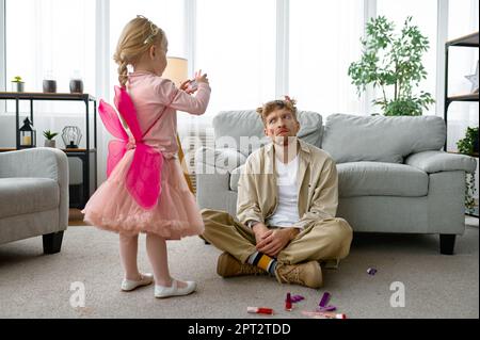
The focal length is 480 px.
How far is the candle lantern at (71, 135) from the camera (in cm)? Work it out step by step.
Edges: (71, 125), (71, 148)
Actual span ≈ 19.8 cm
Apparent span = 148 − 125 = 23 px
Depth = focal length × actual span ÷ apparent span = 480 × 19.8 ÷ 23 = 413.2 cm
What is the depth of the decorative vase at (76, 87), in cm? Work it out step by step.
Edges: (76, 78), (76, 93)
Actual span ≈ 11.7 cm
Apparent span = 93 − 78 = 15 px
Depth = focal length × actual span ÷ apparent span = 480 × 11.7 ÷ 15 = 374.4 cm
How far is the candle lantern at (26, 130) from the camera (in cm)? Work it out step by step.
Edges: (26, 116), (28, 148)
Actual span ≈ 24.5 cm
Apparent span = √((28 − 26)² + (148 − 116)²) = 32 px
Depth = focal length × actual span ÷ apparent span = 480 × 24.5 ÷ 32 = 367.5 cm
